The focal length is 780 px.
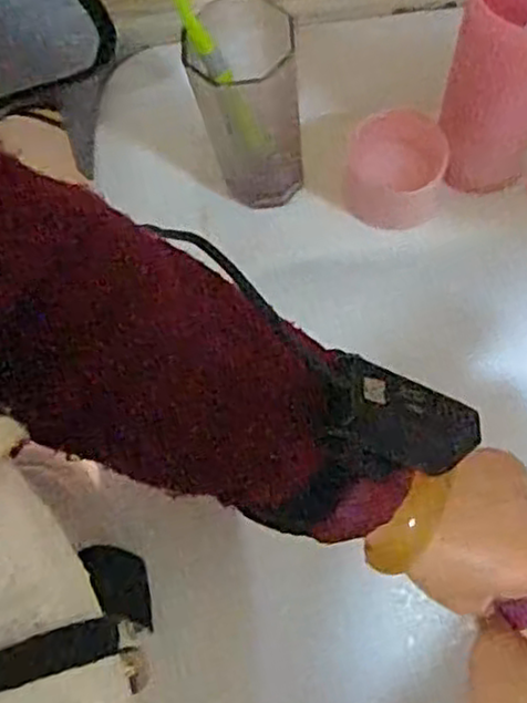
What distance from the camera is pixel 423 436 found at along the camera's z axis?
1.123 ft

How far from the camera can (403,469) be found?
35.4 cm

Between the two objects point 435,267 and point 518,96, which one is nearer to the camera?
point 518,96

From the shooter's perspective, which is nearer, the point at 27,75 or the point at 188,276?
the point at 188,276

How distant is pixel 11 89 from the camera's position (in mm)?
455

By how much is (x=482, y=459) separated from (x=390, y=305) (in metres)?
0.183

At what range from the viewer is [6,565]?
0.738 ft

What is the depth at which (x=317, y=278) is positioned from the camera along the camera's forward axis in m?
0.532

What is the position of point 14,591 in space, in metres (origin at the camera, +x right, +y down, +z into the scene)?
(-0.069, 0.067, 0.226)

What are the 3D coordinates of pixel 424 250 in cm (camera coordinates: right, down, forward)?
(10.9, -6.8, 51.6)

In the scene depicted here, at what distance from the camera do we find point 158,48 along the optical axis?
539mm

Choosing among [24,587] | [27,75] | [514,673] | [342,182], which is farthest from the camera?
[342,182]

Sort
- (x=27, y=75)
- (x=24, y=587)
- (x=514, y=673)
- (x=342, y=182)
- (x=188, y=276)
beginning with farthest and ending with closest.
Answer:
(x=342, y=182)
(x=27, y=75)
(x=514, y=673)
(x=188, y=276)
(x=24, y=587)

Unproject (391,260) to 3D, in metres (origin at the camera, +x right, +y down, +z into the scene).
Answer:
(0.087, -0.062, 0.521)

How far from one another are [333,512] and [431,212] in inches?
8.78

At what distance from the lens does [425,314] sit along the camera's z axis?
0.563m

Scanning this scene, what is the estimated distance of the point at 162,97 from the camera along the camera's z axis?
523 mm

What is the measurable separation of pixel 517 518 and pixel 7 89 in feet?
1.215

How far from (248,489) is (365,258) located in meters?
0.214

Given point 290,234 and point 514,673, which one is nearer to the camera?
point 514,673

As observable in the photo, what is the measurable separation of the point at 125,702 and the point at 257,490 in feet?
0.417

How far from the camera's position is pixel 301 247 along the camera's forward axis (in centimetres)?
51.4

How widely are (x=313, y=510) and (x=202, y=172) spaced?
26.1 cm
